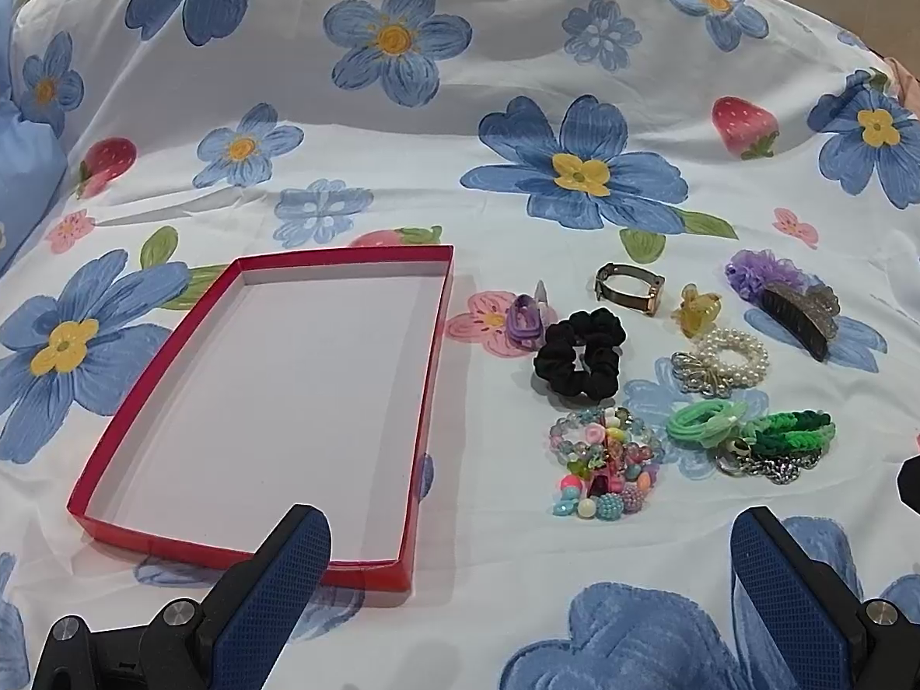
From the viewpoint of the camera, is the black scrunchie to the right or left of the shallow red-rimmed tray at pixel (291, 390)?
1: left
2: right
2: right
is the black scrunchie less than 1 inch across
1: Yes
2: No
2: No
